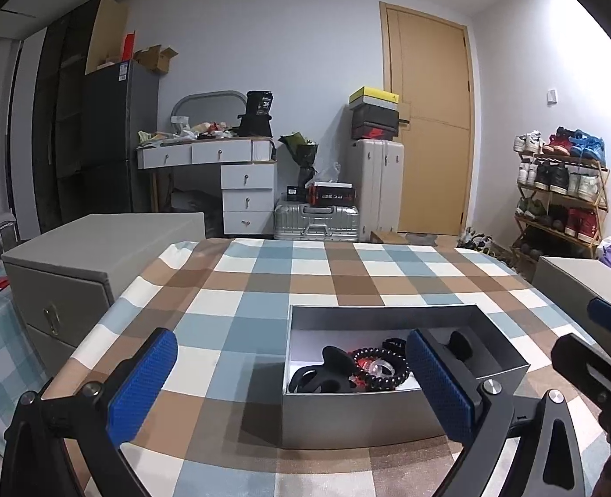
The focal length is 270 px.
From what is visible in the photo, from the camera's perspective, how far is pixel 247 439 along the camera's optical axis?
0.503 feet

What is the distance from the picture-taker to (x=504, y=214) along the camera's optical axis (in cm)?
175.4

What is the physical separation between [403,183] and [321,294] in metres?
2.043

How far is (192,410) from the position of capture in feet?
0.559

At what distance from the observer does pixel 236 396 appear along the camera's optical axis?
7.58 inches

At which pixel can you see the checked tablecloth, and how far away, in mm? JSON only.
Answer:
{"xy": [247, 302], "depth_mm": 337}

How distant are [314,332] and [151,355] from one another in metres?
0.161

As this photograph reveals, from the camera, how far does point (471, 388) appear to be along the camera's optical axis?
0.210 ft

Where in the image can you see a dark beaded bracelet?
[381, 368]

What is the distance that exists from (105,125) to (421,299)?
6.923 feet

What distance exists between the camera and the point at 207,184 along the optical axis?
2.002 meters

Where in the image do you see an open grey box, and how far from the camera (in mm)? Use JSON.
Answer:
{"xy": [379, 420], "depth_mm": 138}

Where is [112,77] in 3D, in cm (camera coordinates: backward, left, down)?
(-125.3, 134.6, -123.8)

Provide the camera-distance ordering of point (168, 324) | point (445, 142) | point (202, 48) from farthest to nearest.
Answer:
point (445, 142)
point (202, 48)
point (168, 324)

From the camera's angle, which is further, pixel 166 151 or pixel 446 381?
pixel 166 151

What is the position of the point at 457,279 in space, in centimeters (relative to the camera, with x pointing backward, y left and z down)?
(-42.1, -26.9, 5.3)

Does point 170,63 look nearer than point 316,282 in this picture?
No

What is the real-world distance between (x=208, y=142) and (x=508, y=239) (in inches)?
90.45

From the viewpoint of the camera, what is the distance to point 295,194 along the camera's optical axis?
156.4 centimetres

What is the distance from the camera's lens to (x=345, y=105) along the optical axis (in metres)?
1.896
